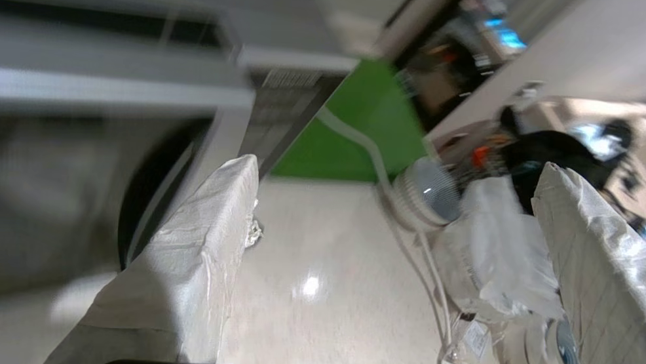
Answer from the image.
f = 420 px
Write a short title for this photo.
Wrapped gripper over a cluttered counter
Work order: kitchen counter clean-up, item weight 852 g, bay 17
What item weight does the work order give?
852 g
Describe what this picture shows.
Two gripper fingers wrapped in whitish material hang over a pale, shiny counter, with a grey and black appliance on the left, a green panel at the back and a clutter of containers and other items on the right.
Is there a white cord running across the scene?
Yes, there is.
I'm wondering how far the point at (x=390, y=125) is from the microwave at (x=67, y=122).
65.1 cm
